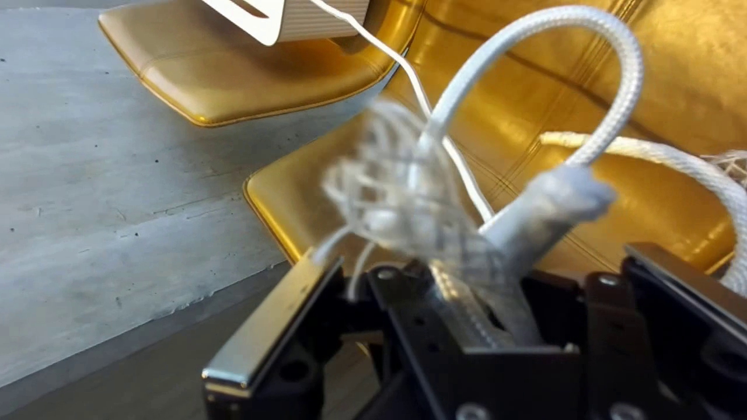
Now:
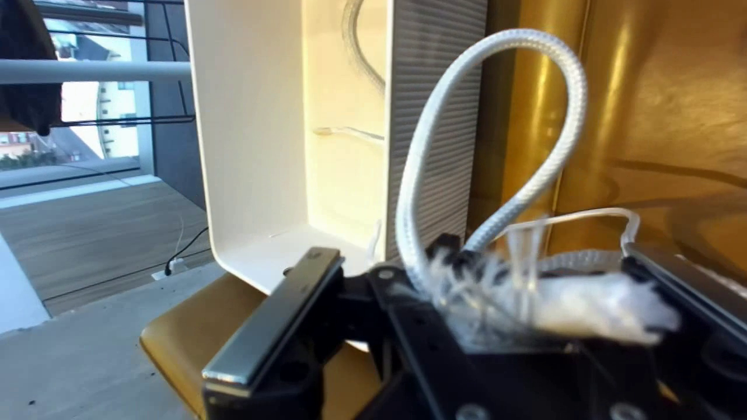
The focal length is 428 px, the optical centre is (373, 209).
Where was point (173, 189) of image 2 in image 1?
out of view
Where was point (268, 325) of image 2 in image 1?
on the gripper
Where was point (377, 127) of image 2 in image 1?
out of view
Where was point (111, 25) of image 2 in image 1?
out of view
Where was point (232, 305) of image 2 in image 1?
[183, 14]
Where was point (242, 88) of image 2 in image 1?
out of view
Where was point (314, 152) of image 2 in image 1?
out of view
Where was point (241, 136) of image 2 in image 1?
out of view
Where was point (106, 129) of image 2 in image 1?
out of view
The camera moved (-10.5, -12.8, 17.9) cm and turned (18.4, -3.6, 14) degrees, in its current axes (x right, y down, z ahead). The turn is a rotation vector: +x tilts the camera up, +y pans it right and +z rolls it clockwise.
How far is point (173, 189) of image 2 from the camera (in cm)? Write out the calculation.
Match in image 1: out of view, so can't triangulate
Depth ≈ 267.8 cm
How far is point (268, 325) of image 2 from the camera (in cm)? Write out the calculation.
Match in image 1: it moves with the camera, so can't triangulate
Depth ≈ 10.2 cm
